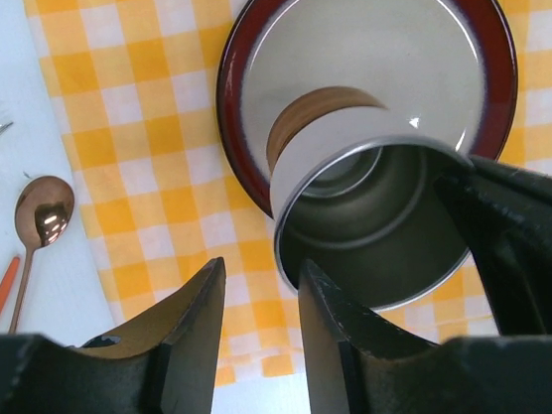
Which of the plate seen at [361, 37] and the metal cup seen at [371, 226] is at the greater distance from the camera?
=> The plate
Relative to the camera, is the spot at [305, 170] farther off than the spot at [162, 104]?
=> No
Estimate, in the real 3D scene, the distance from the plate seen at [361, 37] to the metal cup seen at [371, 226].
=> 14.6 centimetres
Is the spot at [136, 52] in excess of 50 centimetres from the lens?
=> No
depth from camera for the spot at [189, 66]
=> 27.3 centimetres
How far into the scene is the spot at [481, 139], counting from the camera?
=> 28.4 centimetres
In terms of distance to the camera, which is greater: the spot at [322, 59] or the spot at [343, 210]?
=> The spot at [322, 59]
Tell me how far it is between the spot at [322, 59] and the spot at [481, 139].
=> 12.8 centimetres
